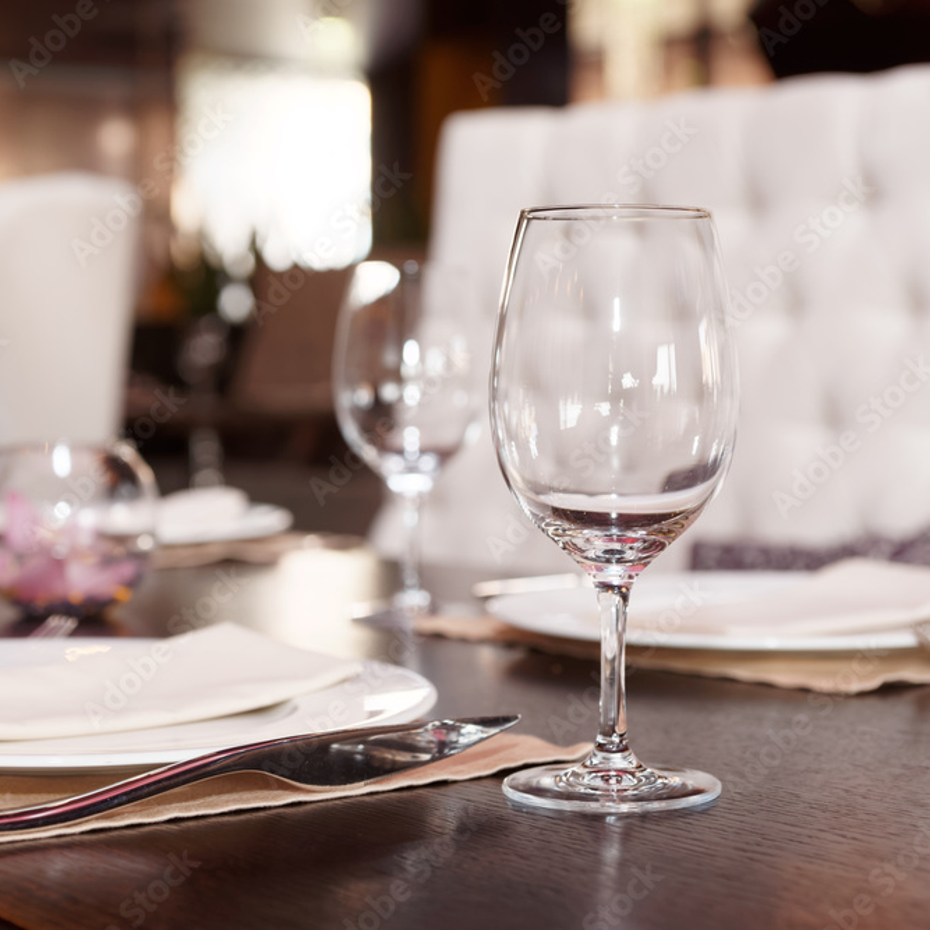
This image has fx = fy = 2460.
The wine glass at pixel (615, 437) or the folded white napkin at pixel (66, 686), which one's closer?
(A) the folded white napkin
(B) the wine glass
Answer: B
The white dinner plate at pixel (134, 749) or the white plate in background at pixel (669, 614), which one's closer?
(A) the white plate in background
(B) the white dinner plate
Answer: B
would the wine glass at pixel (615, 437) be more than 55 millimeters across
(A) No
(B) Yes
Answer: B
Give me the depth of the silver cutlery at pixel (264, 757).
(A) 1521 millimeters
(B) 834 millimeters
Answer: B
Along whichever side is longest, how long is the wine glass at pixel (615, 437)?
(A) 207 millimeters
(B) 331 millimeters
(C) 529 millimeters
(D) 846 millimeters
Answer: A
